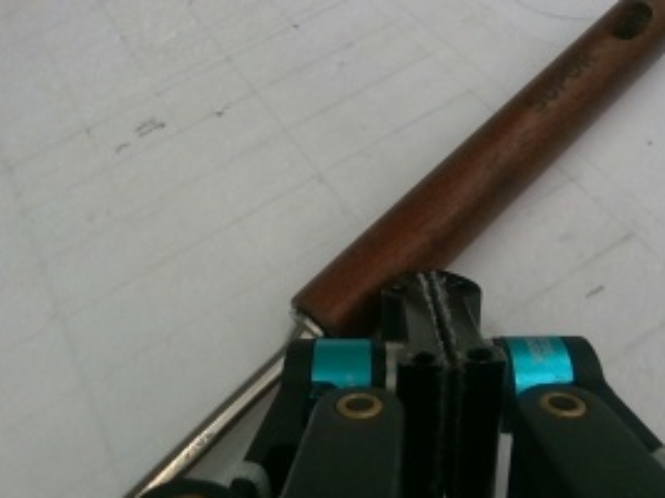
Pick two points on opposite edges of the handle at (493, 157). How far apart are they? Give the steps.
Real size ≈ 1.6 cm
Endpoints: (474, 136), (522, 189)
Apparent size = √((522 − 474)² + (189 − 136)²) = 72 px
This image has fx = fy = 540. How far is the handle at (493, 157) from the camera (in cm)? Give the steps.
Distance = focal length × real size ÷ apparent size = 540 × 1.6 ÷ 72 = 12.0 cm
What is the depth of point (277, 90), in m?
0.153
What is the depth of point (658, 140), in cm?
12.8
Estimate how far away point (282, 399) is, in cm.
7.9
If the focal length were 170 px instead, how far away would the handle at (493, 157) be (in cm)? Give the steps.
Distance = focal length × real size ÷ apparent size = 170 × 1.6 ÷ 72 = 3.8 cm
